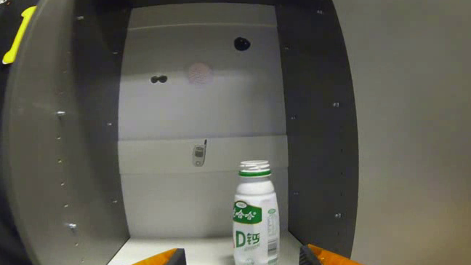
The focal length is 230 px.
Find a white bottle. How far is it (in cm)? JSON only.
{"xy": [256, 228], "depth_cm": 25.4}
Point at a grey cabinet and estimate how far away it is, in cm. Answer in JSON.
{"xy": [67, 152], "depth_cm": 24.8}
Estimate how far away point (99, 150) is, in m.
0.350
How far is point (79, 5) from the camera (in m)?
0.226
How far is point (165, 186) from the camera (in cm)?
45.2
